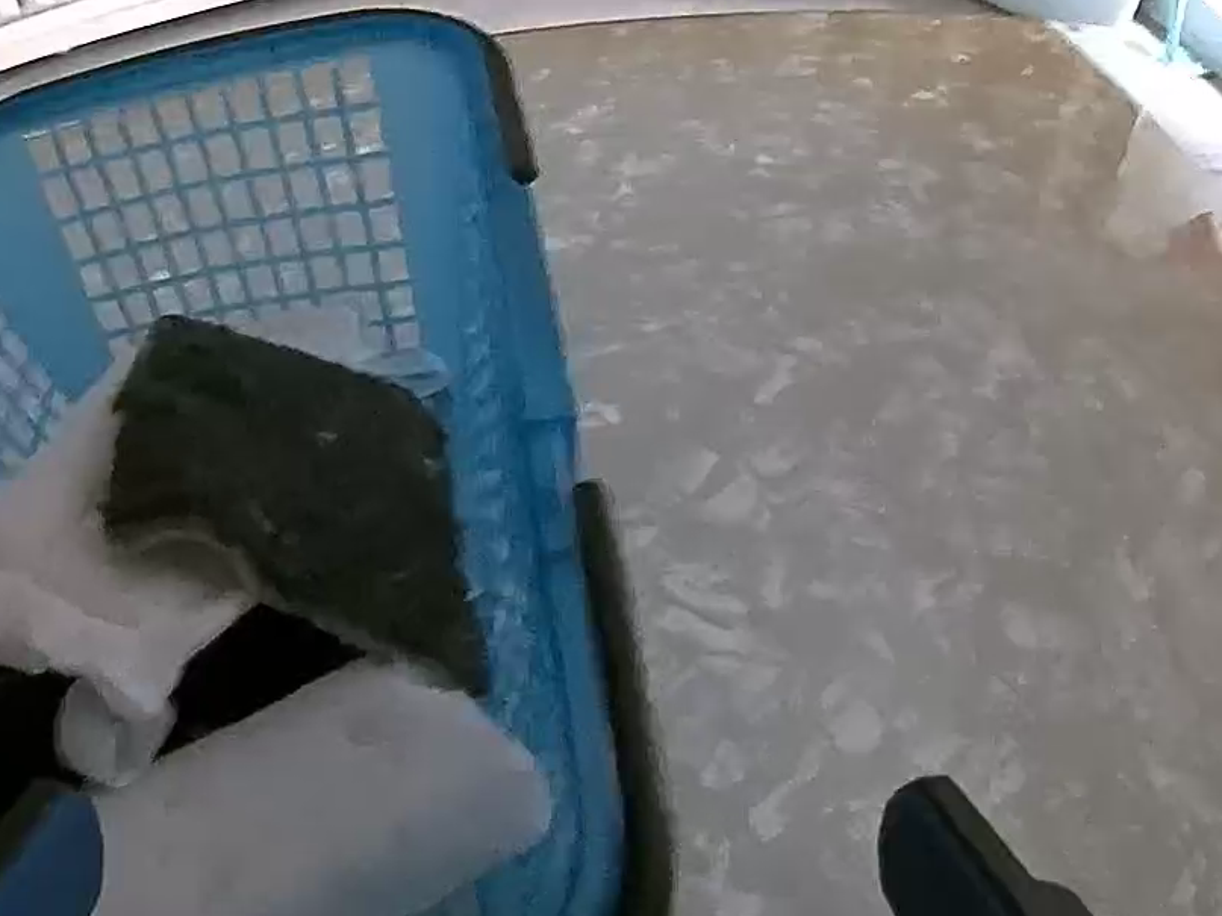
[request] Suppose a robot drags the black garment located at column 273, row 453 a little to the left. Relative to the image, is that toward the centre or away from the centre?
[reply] away from the centre
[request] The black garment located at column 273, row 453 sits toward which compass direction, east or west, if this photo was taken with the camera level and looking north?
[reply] west
